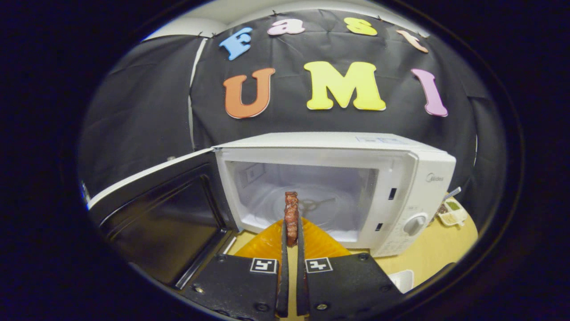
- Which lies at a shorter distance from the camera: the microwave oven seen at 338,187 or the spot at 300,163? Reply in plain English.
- In this photo, of the microwave oven seen at 338,187 and the spot at 300,163, the one closer to the camera is the spot at 300,163.
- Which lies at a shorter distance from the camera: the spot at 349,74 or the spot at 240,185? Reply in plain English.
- In this photo, of the spot at 349,74 and the spot at 240,185, the one closer to the camera is the spot at 240,185.
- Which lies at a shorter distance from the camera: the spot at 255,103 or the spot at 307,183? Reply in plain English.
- In this photo, of the spot at 255,103 and the spot at 307,183, the one closer to the camera is the spot at 307,183.
